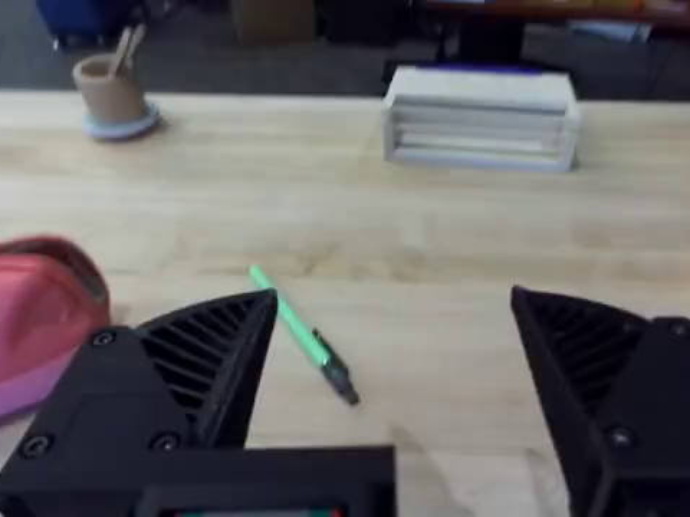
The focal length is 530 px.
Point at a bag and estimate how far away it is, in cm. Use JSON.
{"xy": [0, 323], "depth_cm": 28.9}
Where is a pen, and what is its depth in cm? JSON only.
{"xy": [301, 335], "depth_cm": 35.2}
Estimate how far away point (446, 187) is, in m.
0.49
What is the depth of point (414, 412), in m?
0.32
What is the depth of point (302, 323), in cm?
36.1
